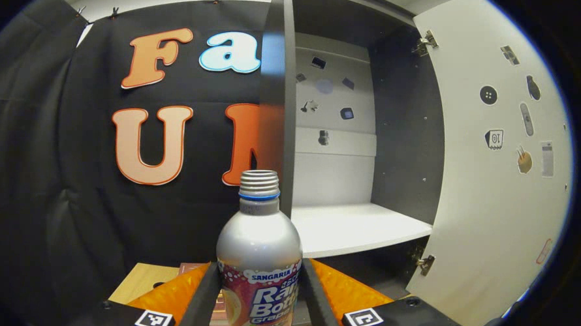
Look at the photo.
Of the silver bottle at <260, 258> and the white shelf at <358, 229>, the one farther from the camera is the white shelf.
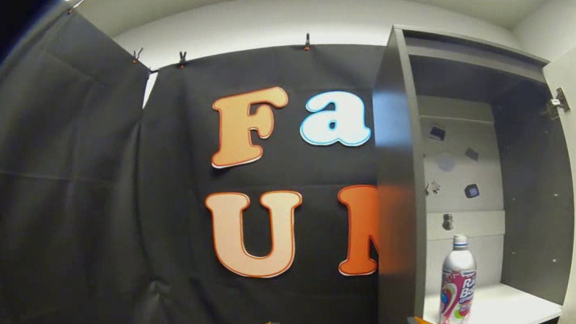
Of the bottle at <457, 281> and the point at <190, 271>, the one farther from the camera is the point at <190, 271>.
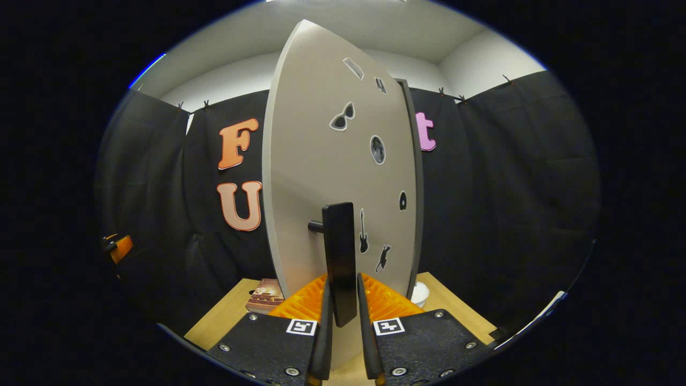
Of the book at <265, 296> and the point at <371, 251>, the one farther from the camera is the book at <265, 296>.
